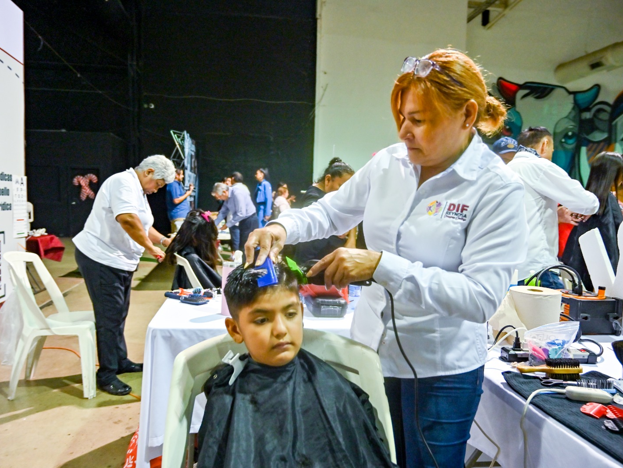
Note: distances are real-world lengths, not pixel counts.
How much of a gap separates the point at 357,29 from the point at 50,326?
739cm

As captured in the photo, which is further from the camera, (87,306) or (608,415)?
(87,306)

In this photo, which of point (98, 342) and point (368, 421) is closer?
point (368, 421)

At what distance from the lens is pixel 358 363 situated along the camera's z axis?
1235mm

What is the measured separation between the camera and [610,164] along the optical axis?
3008mm

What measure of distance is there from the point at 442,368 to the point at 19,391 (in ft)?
9.52

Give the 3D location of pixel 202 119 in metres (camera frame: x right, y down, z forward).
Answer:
(-2.19, -2.30, 9.12)

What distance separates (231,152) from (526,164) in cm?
735

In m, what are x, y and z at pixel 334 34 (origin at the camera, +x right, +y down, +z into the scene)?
(0.41, -3.61, 8.28)

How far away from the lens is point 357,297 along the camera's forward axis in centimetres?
242

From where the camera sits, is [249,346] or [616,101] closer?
[249,346]

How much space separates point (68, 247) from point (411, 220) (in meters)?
10.0

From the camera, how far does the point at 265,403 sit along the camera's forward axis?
3.87 feet

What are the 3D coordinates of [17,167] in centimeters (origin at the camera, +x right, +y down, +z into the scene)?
(-250, -56, 380)

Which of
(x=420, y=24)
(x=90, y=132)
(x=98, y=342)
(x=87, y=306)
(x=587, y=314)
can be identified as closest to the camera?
(x=587, y=314)

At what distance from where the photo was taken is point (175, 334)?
1.84 m

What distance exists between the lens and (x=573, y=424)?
1070 millimetres

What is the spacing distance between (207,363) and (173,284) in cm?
207

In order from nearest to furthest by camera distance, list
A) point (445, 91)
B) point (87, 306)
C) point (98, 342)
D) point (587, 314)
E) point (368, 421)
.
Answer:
point (445, 91), point (368, 421), point (587, 314), point (98, 342), point (87, 306)

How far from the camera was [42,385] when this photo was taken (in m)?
2.97

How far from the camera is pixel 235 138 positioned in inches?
362

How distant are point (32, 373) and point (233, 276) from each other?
8.72 ft

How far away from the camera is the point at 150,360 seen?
1803 mm
